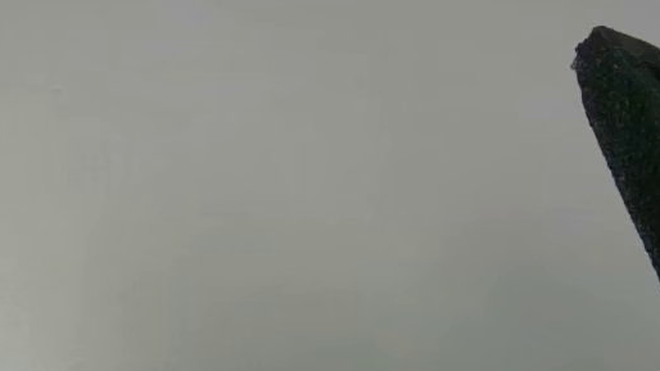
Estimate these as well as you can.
What's the z-distance of the point at (120, 358) from the camera?

23.5 centimeters.

Compute the depth of the point at (239, 354) in camera coordinates.

24.1 centimeters.

Find the depth of the point at (158, 139).

29.3 centimeters.

